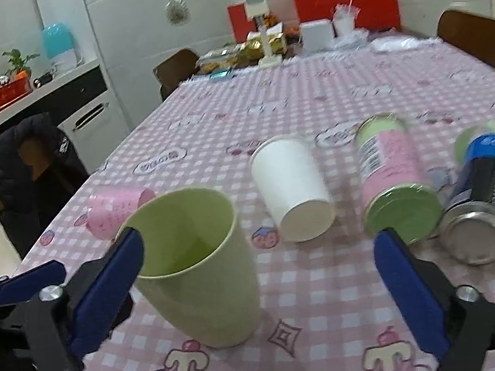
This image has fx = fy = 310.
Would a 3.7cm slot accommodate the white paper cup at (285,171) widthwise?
no

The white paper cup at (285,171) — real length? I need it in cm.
Roughly 10.5cm at its longest.

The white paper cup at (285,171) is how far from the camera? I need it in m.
0.274m from the camera.

